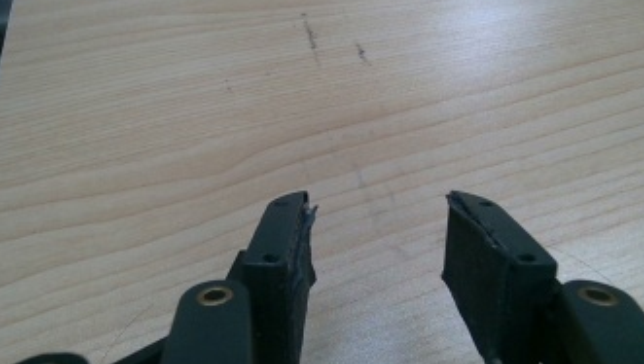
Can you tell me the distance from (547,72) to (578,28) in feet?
0.125

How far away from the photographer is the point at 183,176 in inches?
6.52

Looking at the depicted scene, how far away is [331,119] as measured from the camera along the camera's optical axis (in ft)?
0.583

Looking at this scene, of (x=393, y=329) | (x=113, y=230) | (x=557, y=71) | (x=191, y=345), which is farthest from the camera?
(x=557, y=71)

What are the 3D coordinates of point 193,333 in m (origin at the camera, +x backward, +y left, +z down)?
(-0.061, 0.019, 0.022)

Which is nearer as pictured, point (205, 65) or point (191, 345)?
point (191, 345)

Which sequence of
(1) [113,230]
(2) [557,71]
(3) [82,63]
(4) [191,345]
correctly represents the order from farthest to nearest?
(3) [82,63] > (2) [557,71] > (1) [113,230] > (4) [191,345]

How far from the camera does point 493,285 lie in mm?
77

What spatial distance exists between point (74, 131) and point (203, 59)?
0.065 m

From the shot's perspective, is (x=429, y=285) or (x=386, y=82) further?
(x=386, y=82)

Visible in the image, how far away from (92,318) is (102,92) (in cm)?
10.6

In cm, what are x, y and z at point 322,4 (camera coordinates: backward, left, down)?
(-22.2, 0.0, -9.2)

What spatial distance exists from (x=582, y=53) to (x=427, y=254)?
0.129 m

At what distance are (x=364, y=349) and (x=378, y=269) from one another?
2.6cm

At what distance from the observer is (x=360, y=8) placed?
0.219 metres

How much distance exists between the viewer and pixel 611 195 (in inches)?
5.88

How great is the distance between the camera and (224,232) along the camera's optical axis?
0.494ft

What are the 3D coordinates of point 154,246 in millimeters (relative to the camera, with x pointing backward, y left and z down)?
(-149, 59, 23)

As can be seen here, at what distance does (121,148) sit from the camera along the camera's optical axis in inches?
6.90

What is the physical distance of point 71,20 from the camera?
0.227 meters

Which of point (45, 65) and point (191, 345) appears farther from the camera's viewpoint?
point (45, 65)

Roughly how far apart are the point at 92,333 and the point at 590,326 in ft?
0.449

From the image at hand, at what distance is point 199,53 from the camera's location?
206 millimetres
